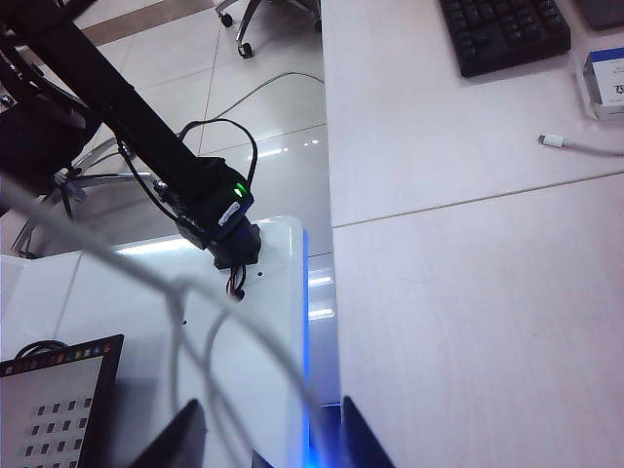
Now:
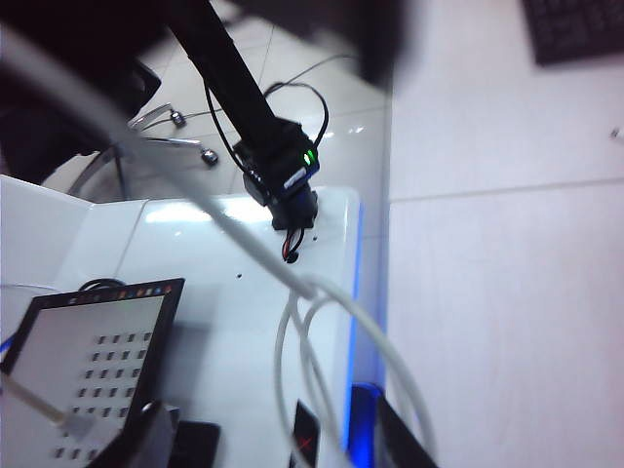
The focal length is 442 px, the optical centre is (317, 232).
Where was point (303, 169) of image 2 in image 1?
[236, 203]
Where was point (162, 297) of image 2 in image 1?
[101, 358]
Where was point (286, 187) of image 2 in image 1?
[221, 225]
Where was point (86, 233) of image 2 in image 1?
[22, 292]
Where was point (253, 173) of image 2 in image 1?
[184, 217]
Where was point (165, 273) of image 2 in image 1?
[107, 327]
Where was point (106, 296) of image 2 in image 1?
[44, 362]
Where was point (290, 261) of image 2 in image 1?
[236, 301]
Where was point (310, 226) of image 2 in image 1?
[254, 262]
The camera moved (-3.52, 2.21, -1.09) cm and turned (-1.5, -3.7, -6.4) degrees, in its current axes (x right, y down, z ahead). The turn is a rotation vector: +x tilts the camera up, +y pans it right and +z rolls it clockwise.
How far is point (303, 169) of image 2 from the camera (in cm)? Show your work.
In image 1: (236, 203)
Lens distortion: small
With the camera's turn undone = (236, 203) rotated by (1.5, 3.7, 6.4) degrees = (269, 184)
Disparity in x = 269 - 303 = -34 px
Pixels from centre = 269 - 317 = -48 px
Depth = (focal length * move right - pixels from centre * move ahead) / disparity = (442 * (-3.52) - (-48) * (-1.09)) / (-34) = (-1555.84 - 52.32) / (-34) = -1608.16 / (-34) = 47.3 cm
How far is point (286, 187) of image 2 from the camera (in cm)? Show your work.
In image 1: (221, 225)
Lens distortion: small
With the camera's turn undone = (221, 225) rotated by (1.5, 3.7, 6.4) degrees = (252, 205)
Disparity in x = 252 - 286 = -34 px
Pixels from centre = 252 - 317 = -65 px
Depth = (focal length * move right - pixels from centre * move ahead) / disparity = (442 * (-3.52) - (-65) * (-1.09)) / (-34) = (-1555.84 - 70.85) / (-34) = -1626.69 / (-34) = 47.8 cm
